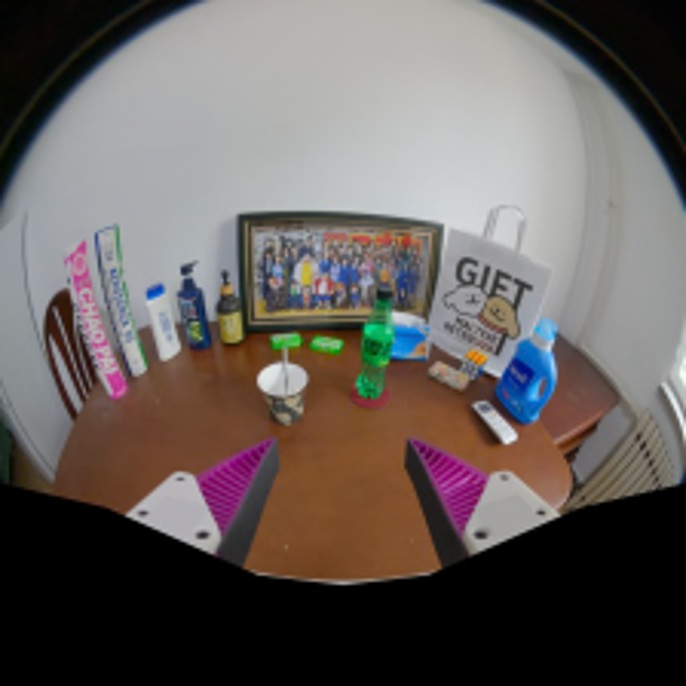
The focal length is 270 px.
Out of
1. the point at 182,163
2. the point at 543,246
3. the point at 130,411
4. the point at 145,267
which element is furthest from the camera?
the point at 543,246

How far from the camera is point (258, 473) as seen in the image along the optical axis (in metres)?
0.111

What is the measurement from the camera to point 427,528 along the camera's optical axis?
0.335m

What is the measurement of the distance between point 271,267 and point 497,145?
93.4 cm

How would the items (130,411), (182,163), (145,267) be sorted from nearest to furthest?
(130,411), (182,163), (145,267)

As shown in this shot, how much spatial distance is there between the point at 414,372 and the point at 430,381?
0.159 feet

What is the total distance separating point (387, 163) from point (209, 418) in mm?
830

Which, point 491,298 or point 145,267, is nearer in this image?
point 491,298

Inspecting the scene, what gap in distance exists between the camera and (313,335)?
2.623 feet

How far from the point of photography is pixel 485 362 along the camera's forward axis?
68.0 cm

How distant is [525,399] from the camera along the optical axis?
0.517 m

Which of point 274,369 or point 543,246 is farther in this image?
point 543,246

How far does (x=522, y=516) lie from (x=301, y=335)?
30.02 inches

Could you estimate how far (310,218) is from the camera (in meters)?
0.680

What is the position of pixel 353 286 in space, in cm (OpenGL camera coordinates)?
(3.1, 16.8, -79.6)

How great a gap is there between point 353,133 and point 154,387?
88.2cm

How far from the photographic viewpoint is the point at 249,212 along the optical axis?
0.628m

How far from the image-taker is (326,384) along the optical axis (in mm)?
622

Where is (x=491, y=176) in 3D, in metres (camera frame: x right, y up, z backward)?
(0.539, 0.604, -0.718)

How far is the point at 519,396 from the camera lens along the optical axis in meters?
0.532

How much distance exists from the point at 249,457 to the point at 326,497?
0.322 meters

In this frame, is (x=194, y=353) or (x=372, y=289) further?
(x=372, y=289)

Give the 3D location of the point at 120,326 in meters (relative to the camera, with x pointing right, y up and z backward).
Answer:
(-0.536, 0.038, -0.473)
